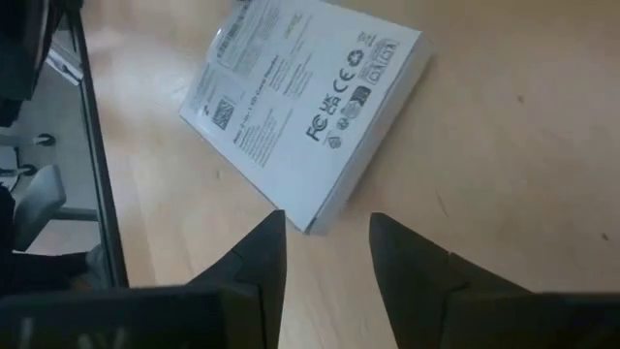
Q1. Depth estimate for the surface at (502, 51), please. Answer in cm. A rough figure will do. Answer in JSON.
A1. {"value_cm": 10}

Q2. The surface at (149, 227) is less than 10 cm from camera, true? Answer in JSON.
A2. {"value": false}

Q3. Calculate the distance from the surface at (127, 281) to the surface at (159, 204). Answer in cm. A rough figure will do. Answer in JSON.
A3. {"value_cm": 8}

